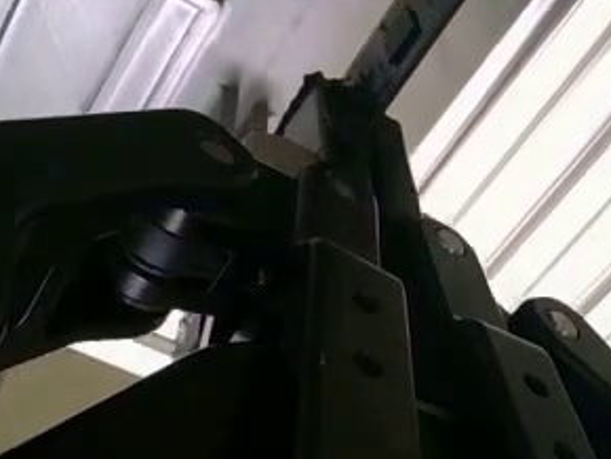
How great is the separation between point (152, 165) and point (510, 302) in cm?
21.5

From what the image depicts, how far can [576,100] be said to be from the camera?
250mm

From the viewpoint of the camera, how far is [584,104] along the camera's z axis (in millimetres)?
251

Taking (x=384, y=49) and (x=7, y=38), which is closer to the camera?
(x=384, y=49)

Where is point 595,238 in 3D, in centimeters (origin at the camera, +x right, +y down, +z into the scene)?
(9.7, 0.3, 27.9)

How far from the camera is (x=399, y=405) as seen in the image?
8.0cm

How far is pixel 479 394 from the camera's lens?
90mm

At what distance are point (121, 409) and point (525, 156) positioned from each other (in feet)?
0.680

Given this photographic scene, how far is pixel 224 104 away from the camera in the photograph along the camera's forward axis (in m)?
0.237

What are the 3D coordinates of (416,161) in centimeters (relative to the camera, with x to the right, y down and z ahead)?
(3.5, -2.2, 26.2)

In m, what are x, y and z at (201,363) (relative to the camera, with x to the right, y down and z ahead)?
(-0.010, 0.013, 0.085)

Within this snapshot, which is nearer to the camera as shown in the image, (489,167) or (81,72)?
(81,72)

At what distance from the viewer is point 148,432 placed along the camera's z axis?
75 millimetres

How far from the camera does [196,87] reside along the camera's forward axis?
235 millimetres

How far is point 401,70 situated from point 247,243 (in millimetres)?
62

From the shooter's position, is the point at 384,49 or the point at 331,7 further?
the point at 331,7

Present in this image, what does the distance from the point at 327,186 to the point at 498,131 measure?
5.97 inches

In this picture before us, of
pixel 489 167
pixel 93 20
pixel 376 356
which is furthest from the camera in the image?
pixel 489 167

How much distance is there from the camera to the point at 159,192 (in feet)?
0.322

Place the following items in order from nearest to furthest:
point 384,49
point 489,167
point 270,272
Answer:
point 270,272, point 384,49, point 489,167

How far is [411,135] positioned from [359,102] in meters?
0.098

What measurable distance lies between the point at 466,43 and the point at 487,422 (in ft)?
0.536

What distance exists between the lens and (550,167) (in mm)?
263
